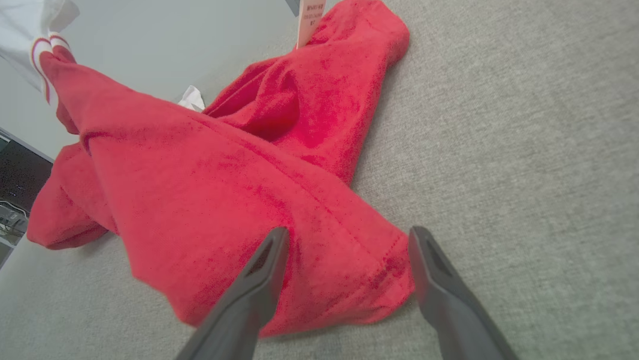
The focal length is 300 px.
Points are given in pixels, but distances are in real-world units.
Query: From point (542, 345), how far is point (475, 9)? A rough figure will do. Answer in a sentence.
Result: Point (475, 9) lies at a distance from point (542, 345) of about 17 centimeters.
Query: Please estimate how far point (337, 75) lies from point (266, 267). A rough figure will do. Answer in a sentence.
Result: The segment joining point (337, 75) and point (266, 267) has a length of 11 centimeters.
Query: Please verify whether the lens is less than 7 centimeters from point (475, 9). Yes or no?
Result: No
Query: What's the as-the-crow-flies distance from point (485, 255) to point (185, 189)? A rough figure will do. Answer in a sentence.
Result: A straight line from point (485, 255) to point (185, 189) would be 12 centimeters long.
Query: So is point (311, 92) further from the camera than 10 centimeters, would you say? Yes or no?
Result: Yes
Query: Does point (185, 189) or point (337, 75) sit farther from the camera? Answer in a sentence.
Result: Of point (185, 189) and point (337, 75), the one sitting further away is point (337, 75).
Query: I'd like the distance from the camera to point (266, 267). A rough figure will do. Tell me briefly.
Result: Point (266, 267) appears at a camera distance of 8 centimeters.
